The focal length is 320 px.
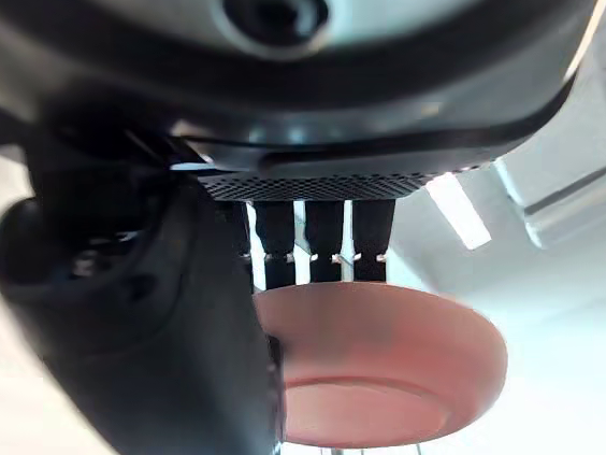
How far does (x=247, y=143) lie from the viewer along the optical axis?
5.9 centimetres

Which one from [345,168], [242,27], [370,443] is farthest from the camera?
[370,443]

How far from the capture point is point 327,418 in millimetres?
141

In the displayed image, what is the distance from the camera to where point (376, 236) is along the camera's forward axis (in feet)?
0.399

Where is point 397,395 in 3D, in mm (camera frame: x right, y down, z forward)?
(33, 59, 113)

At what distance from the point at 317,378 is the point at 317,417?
0.160 feet

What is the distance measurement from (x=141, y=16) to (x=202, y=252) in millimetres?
35

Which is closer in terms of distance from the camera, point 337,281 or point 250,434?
point 250,434

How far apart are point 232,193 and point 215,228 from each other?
0.024m

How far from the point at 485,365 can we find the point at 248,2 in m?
0.126

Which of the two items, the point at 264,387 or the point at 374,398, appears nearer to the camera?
the point at 264,387

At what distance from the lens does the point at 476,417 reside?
123 mm

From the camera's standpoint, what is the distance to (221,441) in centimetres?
6.8

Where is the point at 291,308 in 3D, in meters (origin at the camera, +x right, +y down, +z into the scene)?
(-0.004, 0.027, 0.109)

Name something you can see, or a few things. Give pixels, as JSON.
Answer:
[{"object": "round pink plate", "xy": [388, 365]}]

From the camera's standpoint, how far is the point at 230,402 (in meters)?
0.066

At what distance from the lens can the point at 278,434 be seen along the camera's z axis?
88 mm

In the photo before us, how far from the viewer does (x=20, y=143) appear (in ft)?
0.167
